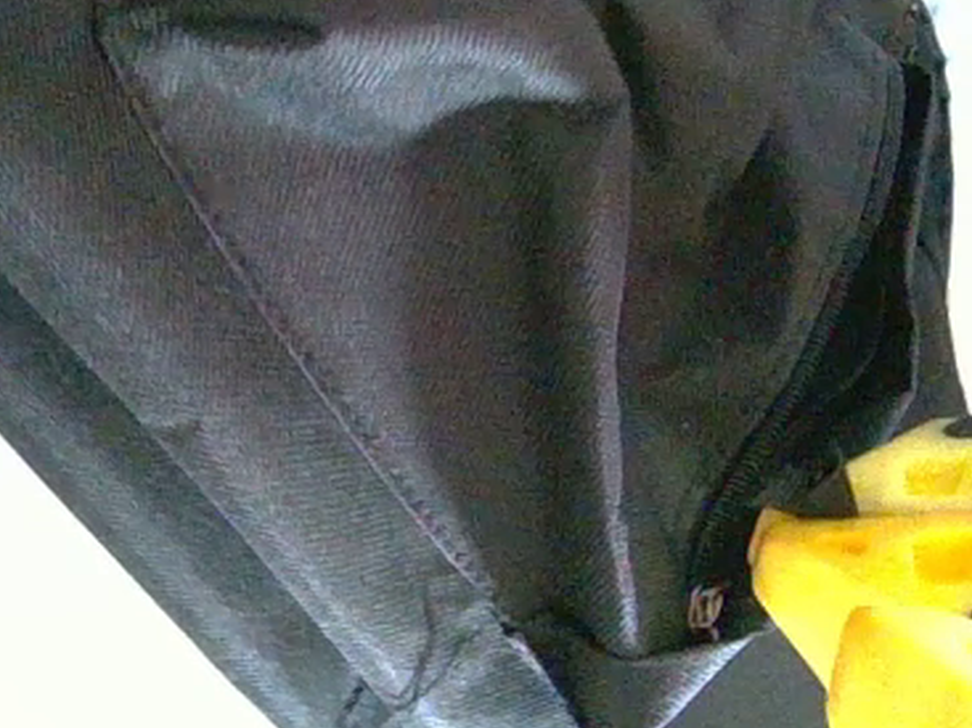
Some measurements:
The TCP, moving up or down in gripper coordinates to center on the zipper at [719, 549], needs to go 74 mm down.
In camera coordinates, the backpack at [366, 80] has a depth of 150 mm.
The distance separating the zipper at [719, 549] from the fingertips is 141 mm.
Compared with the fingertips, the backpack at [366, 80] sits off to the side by 2 mm to the left.
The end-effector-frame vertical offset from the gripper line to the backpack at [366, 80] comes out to 30 mm up.
